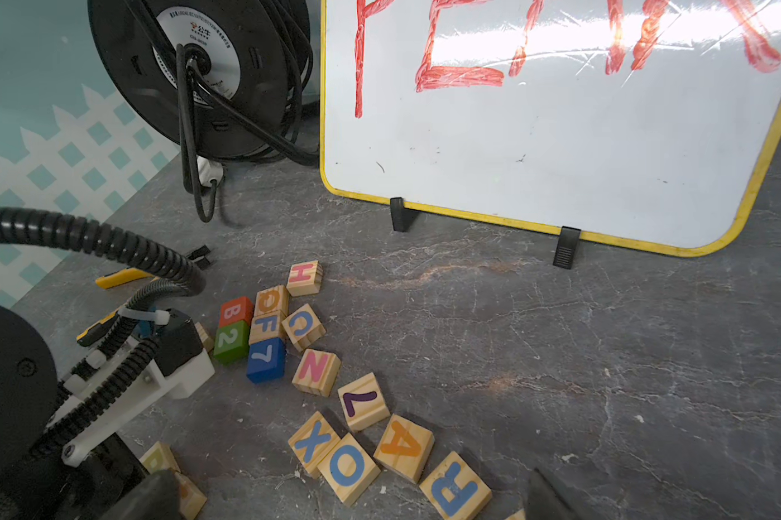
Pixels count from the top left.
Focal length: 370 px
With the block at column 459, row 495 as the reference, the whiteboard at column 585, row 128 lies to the right in the picture.
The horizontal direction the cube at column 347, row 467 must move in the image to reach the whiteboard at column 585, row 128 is right.
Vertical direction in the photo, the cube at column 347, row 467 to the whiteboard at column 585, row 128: up.
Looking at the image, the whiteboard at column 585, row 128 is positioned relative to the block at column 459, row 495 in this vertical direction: up.
